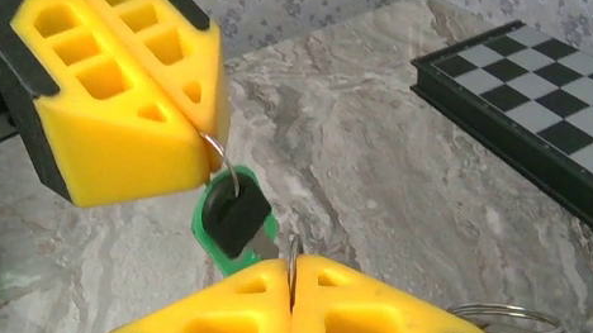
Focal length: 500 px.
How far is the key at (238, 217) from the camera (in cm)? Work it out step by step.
Physical span ≈ 1.9 cm
Opposite edges: (195, 235), (270, 206)
Span in the image = √((270 - 195)² + (235 - 206)²) = 80 px
Depth = focal length · physical span / span in the image = 500 · 1.9 / 80 = 11.9 cm
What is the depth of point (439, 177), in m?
0.512
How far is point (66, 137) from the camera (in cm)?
11.2
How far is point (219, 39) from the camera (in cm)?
13.3
